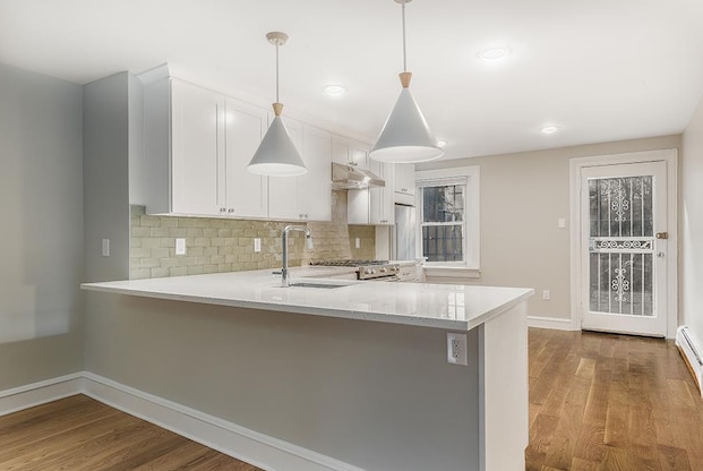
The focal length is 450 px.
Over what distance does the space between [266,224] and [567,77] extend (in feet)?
8.61

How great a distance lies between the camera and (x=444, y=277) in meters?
6.33

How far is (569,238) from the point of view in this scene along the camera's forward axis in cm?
547

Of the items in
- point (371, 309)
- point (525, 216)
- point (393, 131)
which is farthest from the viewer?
point (525, 216)

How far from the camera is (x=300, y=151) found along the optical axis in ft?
13.2

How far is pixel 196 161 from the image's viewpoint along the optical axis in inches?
123

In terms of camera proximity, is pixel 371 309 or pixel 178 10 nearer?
pixel 371 309

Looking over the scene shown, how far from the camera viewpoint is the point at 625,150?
516 centimetres

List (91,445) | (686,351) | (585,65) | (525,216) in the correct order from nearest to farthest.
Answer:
(91,445)
(585,65)
(686,351)
(525,216)

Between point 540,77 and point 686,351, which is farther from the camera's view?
point 686,351

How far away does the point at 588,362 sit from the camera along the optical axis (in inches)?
161

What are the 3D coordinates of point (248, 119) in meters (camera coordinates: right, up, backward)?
(-0.79, 0.89, -3.47)

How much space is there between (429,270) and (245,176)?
3605 millimetres

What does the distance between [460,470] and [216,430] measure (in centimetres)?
137

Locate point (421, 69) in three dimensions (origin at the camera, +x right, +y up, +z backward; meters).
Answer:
(0.46, 1.10, -3.01)

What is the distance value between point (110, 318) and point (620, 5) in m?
3.56

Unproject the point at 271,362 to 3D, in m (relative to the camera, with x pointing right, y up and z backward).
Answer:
(-0.40, -0.64, -2.28)

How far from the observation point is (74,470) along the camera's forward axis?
2.23 m

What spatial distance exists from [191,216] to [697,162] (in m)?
4.14

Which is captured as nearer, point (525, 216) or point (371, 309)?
point (371, 309)

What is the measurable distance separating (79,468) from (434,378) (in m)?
1.84

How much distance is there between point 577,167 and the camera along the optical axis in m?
5.42

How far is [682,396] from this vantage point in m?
3.22
